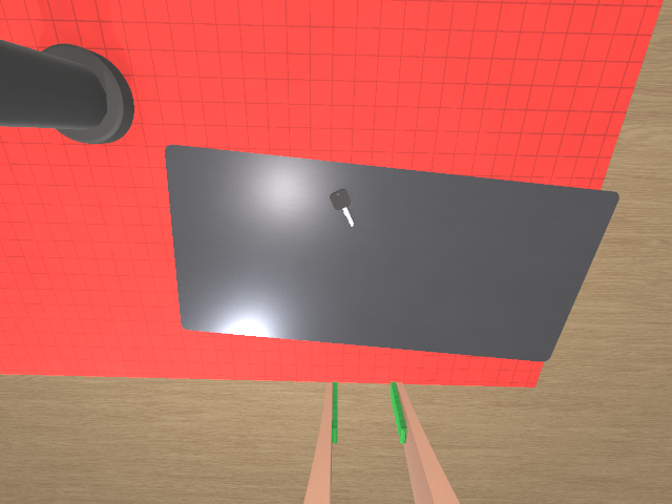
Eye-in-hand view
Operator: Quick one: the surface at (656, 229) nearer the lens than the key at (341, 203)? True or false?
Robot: false
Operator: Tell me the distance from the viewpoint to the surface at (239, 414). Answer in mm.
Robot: 1355 millimeters
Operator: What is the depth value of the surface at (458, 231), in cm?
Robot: 36.1 centimeters
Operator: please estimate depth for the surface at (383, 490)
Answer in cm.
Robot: 153.1 centimeters
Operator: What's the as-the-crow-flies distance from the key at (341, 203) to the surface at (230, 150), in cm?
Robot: 13.8 centimeters
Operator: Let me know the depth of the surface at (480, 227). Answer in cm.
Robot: 35.9 centimeters
